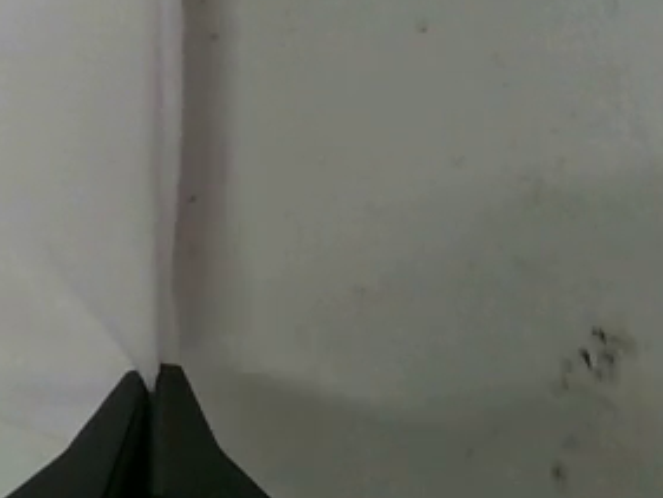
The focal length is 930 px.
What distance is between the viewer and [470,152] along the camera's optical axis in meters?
0.14

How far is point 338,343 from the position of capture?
149mm

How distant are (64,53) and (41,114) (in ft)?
0.04

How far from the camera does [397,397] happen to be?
0.15 metres

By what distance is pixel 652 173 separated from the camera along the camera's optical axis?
0.12m

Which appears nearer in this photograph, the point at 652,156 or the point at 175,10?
the point at 652,156

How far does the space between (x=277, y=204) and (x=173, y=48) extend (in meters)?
0.03

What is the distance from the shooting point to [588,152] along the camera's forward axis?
12.8 cm

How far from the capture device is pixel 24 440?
0.19 metres

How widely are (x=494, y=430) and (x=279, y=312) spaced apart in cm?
3.8

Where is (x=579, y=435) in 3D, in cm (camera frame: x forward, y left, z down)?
(13.3, -3.3, 2.6)

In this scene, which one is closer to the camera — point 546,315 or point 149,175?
point 546,315

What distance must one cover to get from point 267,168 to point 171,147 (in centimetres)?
1.9

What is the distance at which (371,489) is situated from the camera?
15.0 cm

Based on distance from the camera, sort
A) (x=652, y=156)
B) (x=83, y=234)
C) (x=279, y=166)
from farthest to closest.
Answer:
(x=83, y=234) > (x=279, y=166) > (x=652, y=156)

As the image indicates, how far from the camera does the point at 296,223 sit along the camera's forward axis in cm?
15.0

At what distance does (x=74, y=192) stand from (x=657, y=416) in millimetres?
105

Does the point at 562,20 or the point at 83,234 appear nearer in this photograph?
the point at 562,20

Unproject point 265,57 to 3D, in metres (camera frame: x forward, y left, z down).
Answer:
(0.148, 0.011, -0.030)

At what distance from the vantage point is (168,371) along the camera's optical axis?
0.473 ft

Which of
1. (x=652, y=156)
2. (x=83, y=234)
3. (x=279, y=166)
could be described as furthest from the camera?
(x=83, y=234)

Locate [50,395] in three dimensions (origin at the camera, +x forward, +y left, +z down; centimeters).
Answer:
(18.2, 5.7, 3.0)
